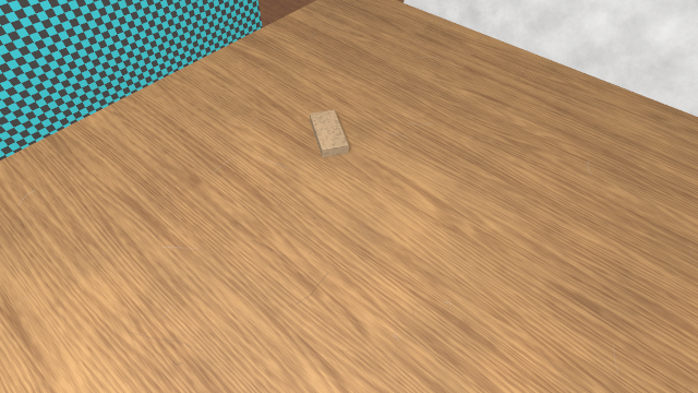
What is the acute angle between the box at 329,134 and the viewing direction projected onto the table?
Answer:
Around 17 degrees
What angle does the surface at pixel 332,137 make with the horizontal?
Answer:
Around 0 degrees
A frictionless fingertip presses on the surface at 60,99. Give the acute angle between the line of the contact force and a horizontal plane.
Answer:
Around 0 degrees
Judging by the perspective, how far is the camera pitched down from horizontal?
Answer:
Around 51 degrees
